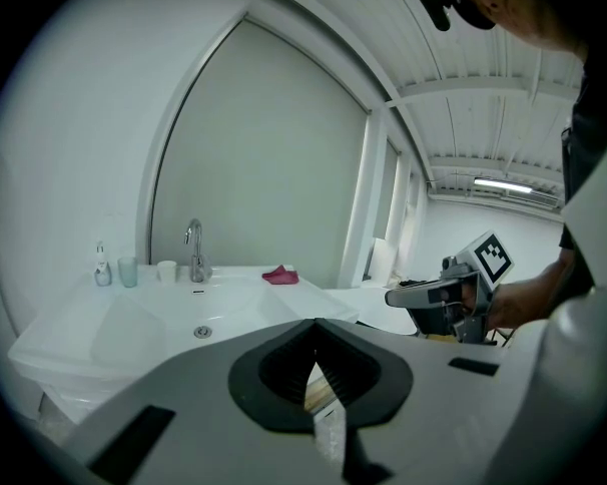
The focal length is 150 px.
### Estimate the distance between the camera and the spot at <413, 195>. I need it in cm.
about 253.3 cm

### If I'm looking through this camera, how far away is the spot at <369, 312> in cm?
about 111.5 cm

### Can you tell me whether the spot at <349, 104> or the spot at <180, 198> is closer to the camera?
the spot at <180, 198>

